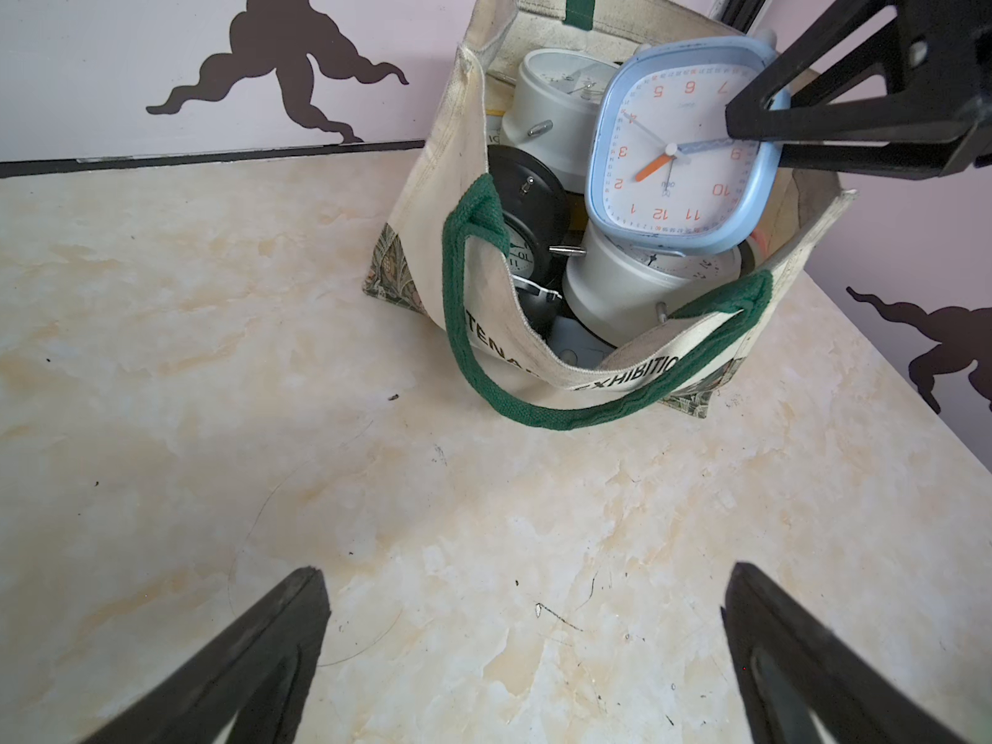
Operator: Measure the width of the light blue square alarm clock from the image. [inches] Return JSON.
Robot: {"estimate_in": 3.8}
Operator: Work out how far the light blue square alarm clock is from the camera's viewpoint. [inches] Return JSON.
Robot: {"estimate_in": 8.5}
